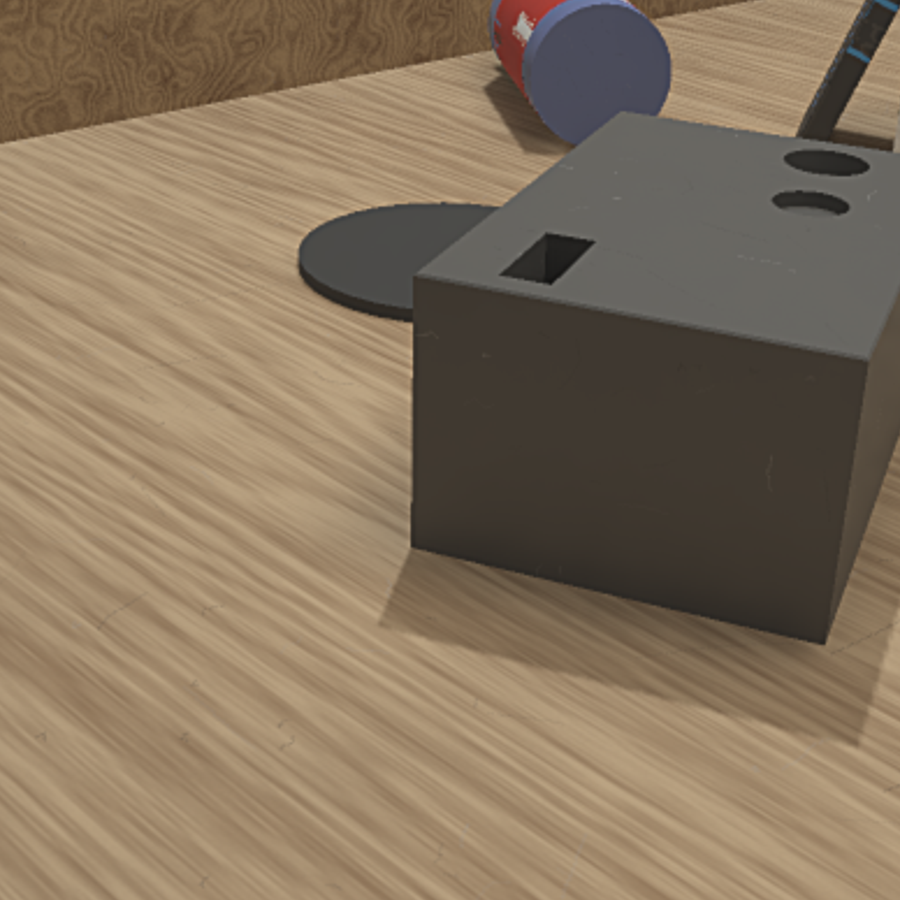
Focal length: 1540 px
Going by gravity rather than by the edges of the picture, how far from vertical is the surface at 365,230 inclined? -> About 90 degrees.
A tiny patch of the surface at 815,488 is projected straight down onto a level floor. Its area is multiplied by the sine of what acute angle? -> About 0 degrees.
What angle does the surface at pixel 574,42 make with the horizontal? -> About 90 degrees.
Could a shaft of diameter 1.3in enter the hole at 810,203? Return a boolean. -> False
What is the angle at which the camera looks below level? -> About 28 degrees.
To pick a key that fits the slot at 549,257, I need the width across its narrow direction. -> About 0.4in.
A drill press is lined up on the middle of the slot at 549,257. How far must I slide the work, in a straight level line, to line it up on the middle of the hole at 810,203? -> About 2.7in.
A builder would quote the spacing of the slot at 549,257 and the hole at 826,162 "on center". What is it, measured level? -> About 3.7in.
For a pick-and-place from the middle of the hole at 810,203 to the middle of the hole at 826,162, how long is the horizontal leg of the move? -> About 1.2in.
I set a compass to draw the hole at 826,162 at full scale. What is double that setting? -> About 0.8in.
